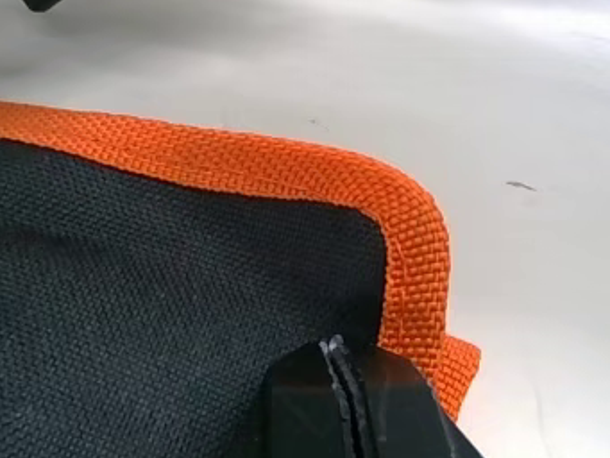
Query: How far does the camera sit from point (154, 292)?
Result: Its depth is about 4.0 in.
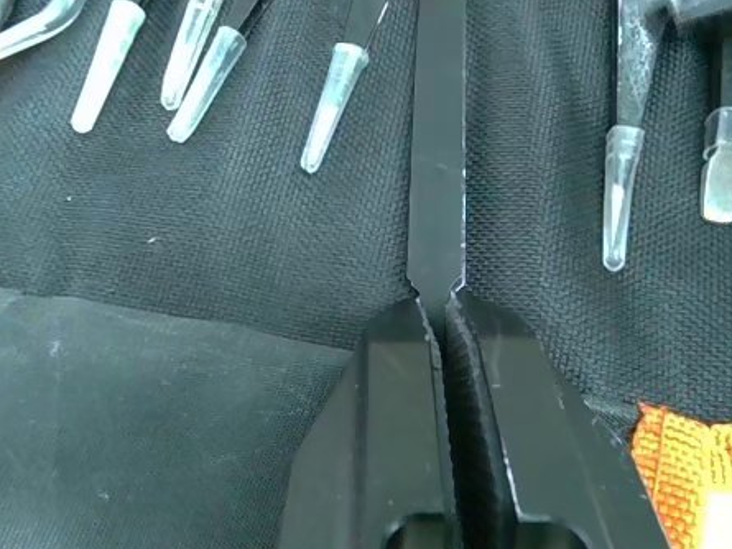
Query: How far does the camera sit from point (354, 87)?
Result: Its depth is about 4.5 in.
